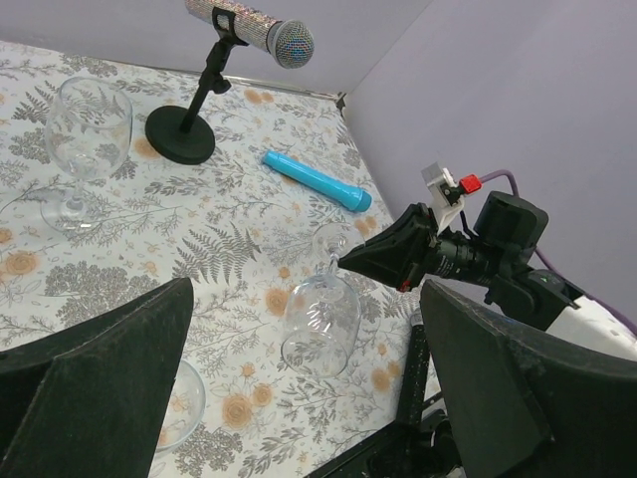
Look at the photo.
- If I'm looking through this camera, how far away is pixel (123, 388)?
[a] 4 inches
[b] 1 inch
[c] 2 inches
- a
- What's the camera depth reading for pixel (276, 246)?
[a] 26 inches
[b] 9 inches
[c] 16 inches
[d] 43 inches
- a
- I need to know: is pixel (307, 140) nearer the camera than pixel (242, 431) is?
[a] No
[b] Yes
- a
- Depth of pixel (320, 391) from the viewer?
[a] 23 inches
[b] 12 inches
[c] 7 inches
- a
